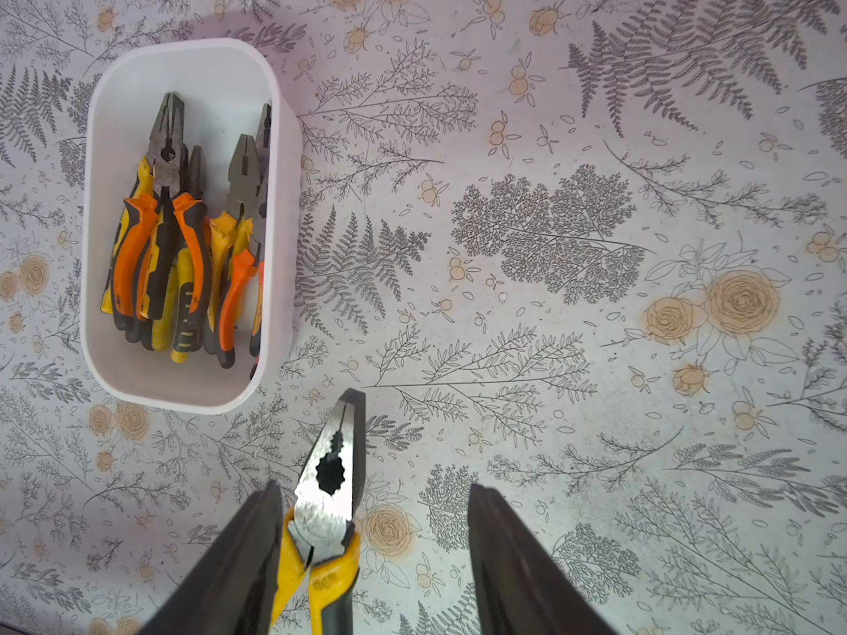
Operator: Should the hand be moved left or right to match up with the held pliers near [327, 494]? Answer in a sentence.
Robot: Pretty sure it's left.
Operator: How much further along its pointing direction must the tool tip go to reach the level of the held pliers near [327, 494] in cm? Tell me briefly.
Robot: Approximately 3.1 cm.
